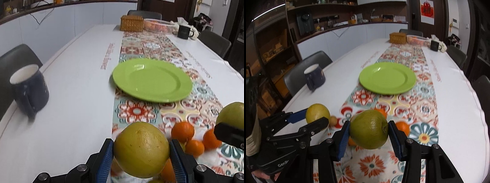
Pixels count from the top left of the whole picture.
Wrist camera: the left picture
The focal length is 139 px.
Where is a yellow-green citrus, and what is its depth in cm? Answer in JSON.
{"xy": [142, 153], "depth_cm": 9.7}
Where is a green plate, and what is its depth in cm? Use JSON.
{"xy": [152, 81], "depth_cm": 37.6}
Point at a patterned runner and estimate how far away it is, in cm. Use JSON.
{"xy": [136, 111], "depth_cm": 28.9}
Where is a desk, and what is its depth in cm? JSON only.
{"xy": [71, 80], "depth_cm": 35.2}
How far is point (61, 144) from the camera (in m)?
0.207
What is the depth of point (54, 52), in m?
1.177
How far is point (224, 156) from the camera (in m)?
0.223
